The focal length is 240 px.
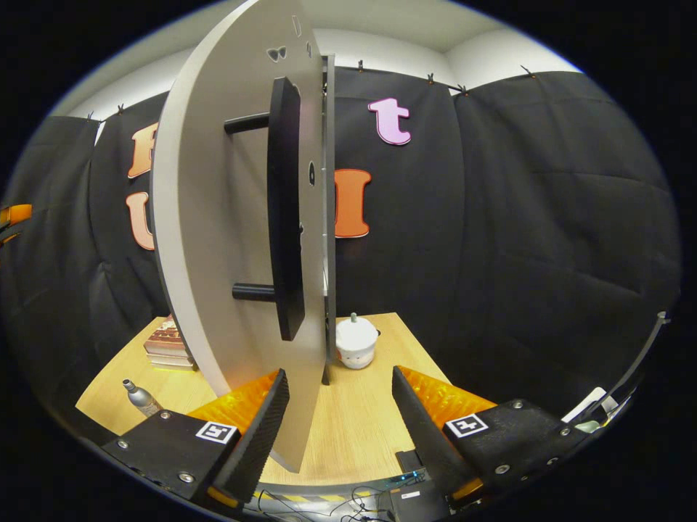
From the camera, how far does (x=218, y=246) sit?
115 mm

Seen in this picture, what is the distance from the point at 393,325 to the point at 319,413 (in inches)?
23.45

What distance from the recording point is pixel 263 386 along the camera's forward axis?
119 mm

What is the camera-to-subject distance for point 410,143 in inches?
37.70

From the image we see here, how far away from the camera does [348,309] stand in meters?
1.12

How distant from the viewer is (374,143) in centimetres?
92.7

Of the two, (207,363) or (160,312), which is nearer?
(207,363)

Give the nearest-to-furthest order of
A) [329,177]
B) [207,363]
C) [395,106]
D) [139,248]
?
[207,363], [329,177], [139,248], [395,106]

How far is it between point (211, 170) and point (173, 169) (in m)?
0.03

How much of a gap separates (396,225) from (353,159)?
38.5 cm

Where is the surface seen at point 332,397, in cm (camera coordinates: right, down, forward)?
(-4.0, 46.8, 58.9)

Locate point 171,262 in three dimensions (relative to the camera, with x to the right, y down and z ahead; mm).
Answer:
(-83, 0, 87)

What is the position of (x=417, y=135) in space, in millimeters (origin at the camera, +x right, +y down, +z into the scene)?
(350, -700, 953)

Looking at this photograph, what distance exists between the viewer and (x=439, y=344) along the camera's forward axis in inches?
50.48

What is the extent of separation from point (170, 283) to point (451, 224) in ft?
3.93

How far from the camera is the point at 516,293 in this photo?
0.82m

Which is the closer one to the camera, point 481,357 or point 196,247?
point 196,247

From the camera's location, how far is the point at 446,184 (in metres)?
1.04

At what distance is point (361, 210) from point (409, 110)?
669 mm

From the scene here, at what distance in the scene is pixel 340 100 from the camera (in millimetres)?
837

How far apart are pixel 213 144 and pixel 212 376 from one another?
0.15 m

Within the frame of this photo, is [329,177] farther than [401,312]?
No

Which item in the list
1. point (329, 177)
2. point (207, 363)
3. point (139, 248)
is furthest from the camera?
point (139, 248)
